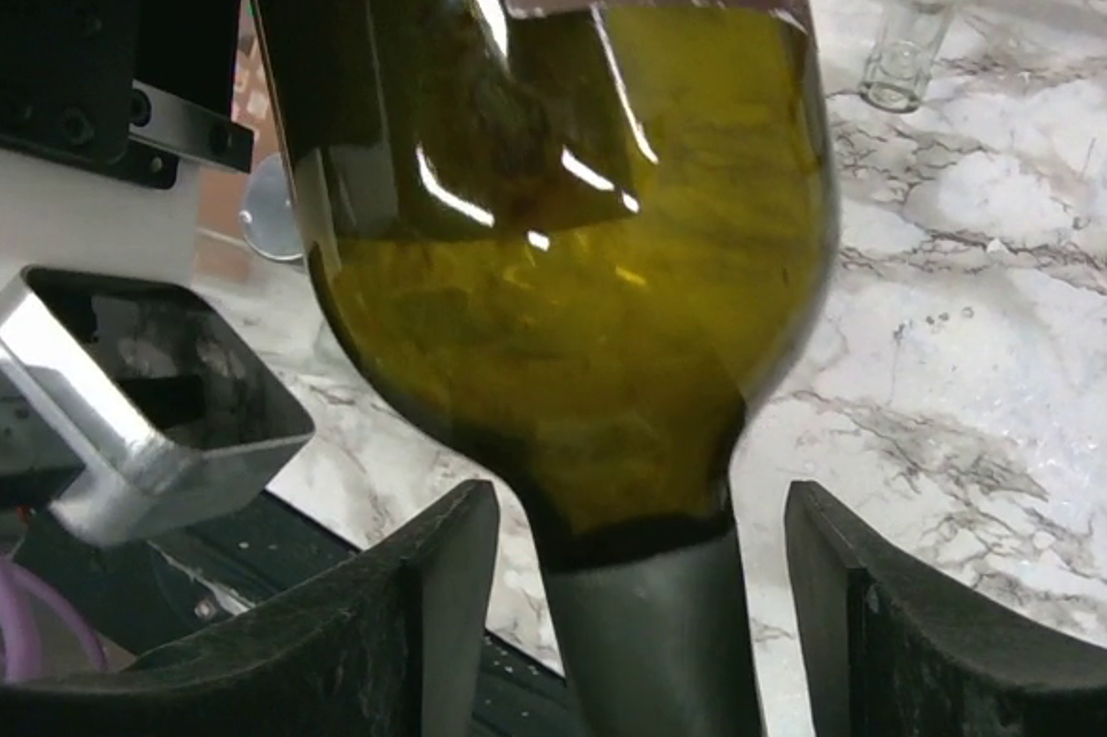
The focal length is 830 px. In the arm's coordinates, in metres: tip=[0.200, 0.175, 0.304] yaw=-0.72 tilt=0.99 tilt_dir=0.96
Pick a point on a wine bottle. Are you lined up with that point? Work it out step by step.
Wine bottle: at (548, 103)
Spot straight below the gripper: (644, 495)
Gap right in the picture ≈ 0.004 m
Gap up in the picture ≈ 0.044 m
Picture right, in the arm's axes = (cos(yaw), sin(yaw)) = (cos(-0.72), sin(-0.72)) = (0.752, -0.659)
Picture up, in the arm's axes = (-sin(yaw), cos(yaw)) = (0.659, 0.752)
Move = gap right × picture right + gap up × picture up = 0.004 × (0.752, -0.659) + 0.044 × (0.659, 0.752) = (0.032, 0.030) m
Target = tip + move = (0.200, 0.175) + (0.032, 0.030) = (0.232, 0.205) m
Distance to move = √(0.032² + 0.030²) = 0.044 m
Lined up (within 0.02 m)? 0.044 ≥ 0.02, so no
